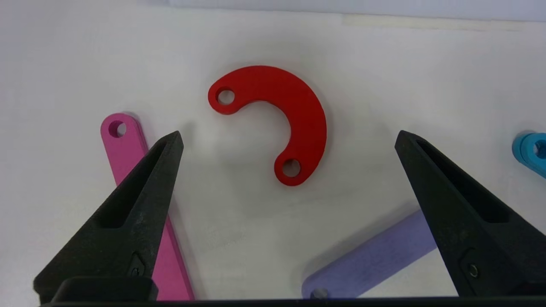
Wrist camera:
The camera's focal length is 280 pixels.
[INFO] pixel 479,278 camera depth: 73mm
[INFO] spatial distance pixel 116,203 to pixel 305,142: 89mm
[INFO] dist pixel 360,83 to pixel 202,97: 89mm
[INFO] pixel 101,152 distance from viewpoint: 149mm
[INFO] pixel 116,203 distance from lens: 81mm
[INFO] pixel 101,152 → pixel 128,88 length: 38mm
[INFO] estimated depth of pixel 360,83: 154mm
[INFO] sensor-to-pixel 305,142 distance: 141mm
